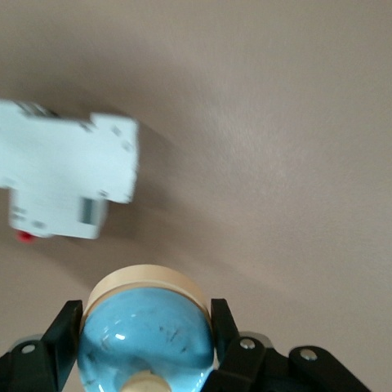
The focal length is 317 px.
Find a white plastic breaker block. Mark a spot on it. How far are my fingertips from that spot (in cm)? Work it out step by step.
Where the fingertips would meet: pixel (146, 312), depth ≈ 16.4 cm
White plastic breaker block: pixel (59, 175), depth ≈ 16.3 cm
Forward = object depth - fingertip depth = 16.3 - 16.4 = -0.1 cm
Right of the fingertips ≈ -4.5 cm
Down from the fingertips ≈ -7.1 cm
Total distance = √(forward² + right² + down²) = √((-0.1)² + (-4.5)² + (-7.1)²) = 8.4 cm
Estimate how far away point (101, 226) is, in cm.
20.8
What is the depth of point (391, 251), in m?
0.220
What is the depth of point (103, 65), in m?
0.181
